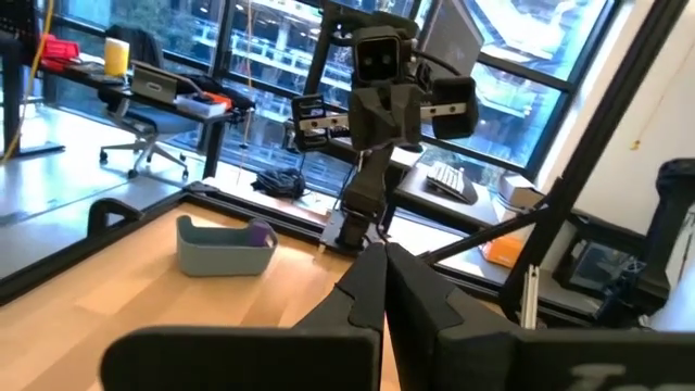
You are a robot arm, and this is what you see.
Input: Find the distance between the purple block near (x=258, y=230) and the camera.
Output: approximately 0.591 m
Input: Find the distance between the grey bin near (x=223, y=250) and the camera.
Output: approximately 0.529 m
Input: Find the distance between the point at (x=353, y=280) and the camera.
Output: approximately 0.078 m
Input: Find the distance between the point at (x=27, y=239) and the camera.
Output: approximately 1.707 m
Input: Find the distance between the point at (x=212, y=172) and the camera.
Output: approximately 2.297 m
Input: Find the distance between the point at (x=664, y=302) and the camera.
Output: approximately 0.693 m
